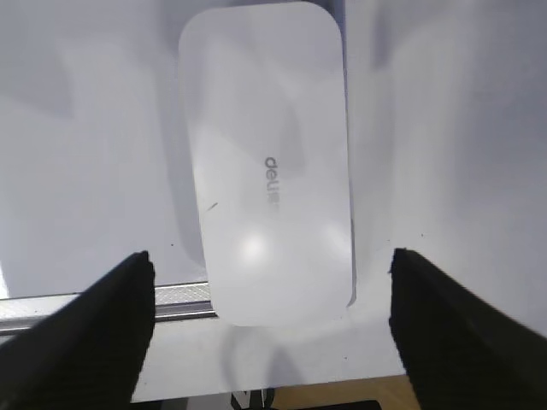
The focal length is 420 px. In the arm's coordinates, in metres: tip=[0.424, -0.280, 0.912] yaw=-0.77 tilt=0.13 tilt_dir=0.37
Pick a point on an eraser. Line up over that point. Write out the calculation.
Eraser: pixel (267, 163)
Spot straight below the gripper: (262, 212)
Offset right in the image ~ 0.002 m
Offset up in the image ~ 0.020 m
Image right, in the arm's axes = (cos(yaw), sin(yaw)) = (cos(-0.77), sin(-0.77)) = (0.718, -0.696)
Image up, in the arm's axes = (-sin(yaw), cos(yaw)) = (0.696, 0.718)
Move = offset right * image right + offset up * image up = 0.002 * (0.718, -0.696) + 0.020 * (0.696, 0.718) = (0.015, 0.013) m
Target = tip + move = (0.424, -0.280) + (0.015, 0.013) = (0.439, -0.267) m
Length of the move = sqrt(0.015**2 + 0.013**2) = 0.01985 m
Already lined up (within 0.02 m)? 0.01985 < 0.02, so yes
